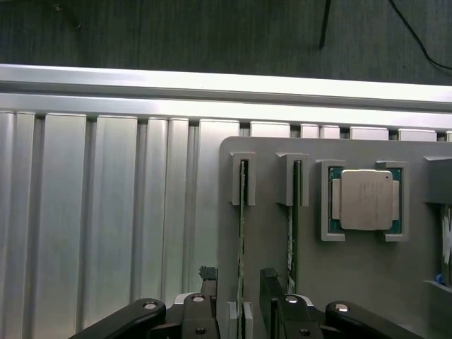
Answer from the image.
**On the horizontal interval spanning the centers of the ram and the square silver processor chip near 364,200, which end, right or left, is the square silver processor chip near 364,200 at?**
right

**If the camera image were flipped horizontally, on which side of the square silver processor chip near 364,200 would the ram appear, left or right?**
right

